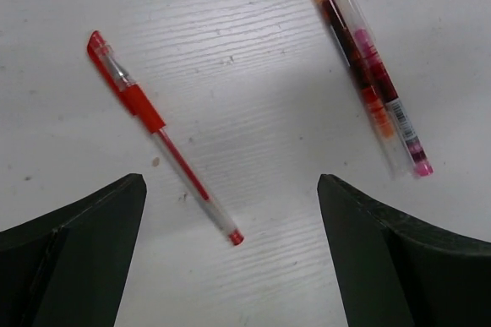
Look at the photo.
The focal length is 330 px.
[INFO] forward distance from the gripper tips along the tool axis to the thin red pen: 0.047 m
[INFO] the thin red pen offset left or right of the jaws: 0.042 m to the left
